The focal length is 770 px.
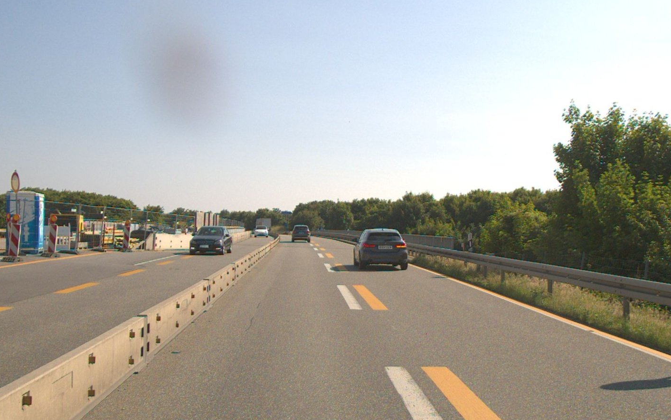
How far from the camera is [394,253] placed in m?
27.0

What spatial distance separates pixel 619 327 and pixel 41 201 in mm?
23561

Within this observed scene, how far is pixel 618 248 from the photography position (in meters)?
22.6

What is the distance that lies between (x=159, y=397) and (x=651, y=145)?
75.4 ft

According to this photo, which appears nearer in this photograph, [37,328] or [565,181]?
[37,328]

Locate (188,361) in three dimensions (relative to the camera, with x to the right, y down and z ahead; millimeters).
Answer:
(-1681, 1644, 8697)

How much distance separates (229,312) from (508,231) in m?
25.6

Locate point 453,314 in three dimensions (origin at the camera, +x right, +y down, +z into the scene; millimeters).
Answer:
(2147, 1814, 13962)

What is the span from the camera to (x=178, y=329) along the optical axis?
35.0 ft

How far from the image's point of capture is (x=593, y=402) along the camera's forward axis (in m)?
7.05

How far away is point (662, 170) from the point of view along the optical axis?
26647mm

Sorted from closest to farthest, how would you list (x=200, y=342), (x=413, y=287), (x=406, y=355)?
(x=406, y=355)
(x=200, y=342)
(x=413, y=287)

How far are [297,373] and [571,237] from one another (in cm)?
1721

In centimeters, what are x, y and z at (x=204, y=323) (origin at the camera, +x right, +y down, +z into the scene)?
(-210, 174, 1227)

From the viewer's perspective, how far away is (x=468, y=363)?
8.99m

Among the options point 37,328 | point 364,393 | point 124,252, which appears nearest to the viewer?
point 364,393

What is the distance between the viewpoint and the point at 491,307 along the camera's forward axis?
15213 mm

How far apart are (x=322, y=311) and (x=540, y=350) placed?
5.20 metres

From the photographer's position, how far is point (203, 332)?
36.9ft

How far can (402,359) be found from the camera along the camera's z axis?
9226 mm

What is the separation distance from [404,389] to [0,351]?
16.5ft

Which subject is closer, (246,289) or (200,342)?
(200,342)

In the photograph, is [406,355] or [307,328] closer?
[406,355]
